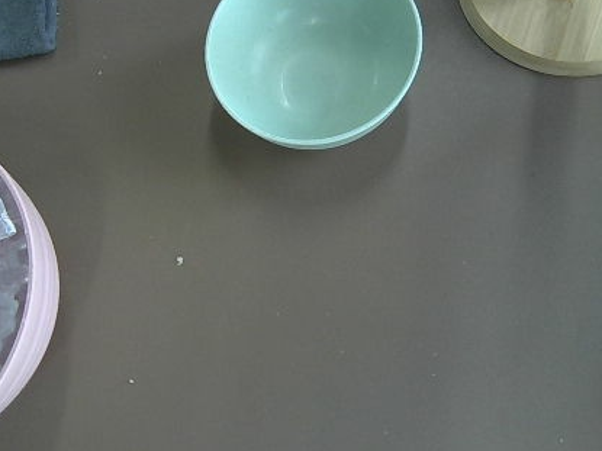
### Estimate how far from the lens point (540,160) is. [cm] No need to be exact. Don't use digits.
Forty-three centimetres.

### how far away is point (131,51) from the camera in this shot
[cm] No need to be exact. Don't use digits.
Forty-nine centimetres.

### From point (167,195), how far is point (131,51)? [cm] No need to be exact. Don't use digits.
Twelve centimetres.

